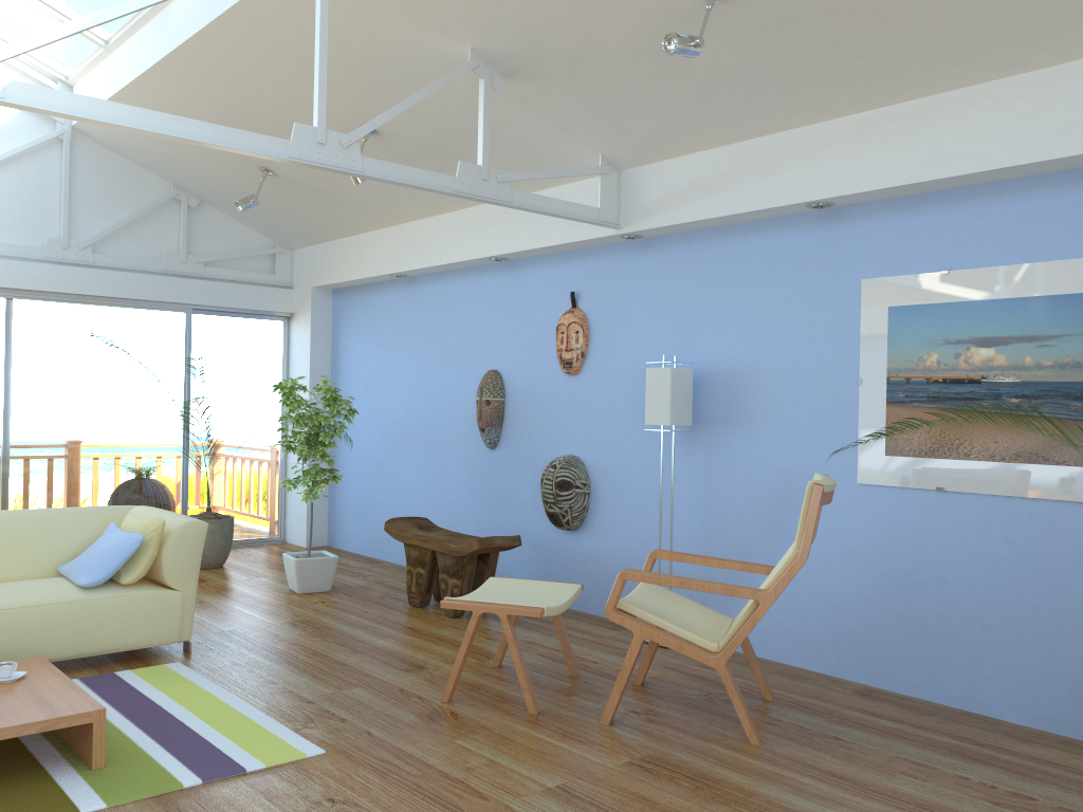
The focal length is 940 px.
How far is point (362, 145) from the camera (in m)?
5.566
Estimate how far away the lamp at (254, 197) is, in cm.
666.7
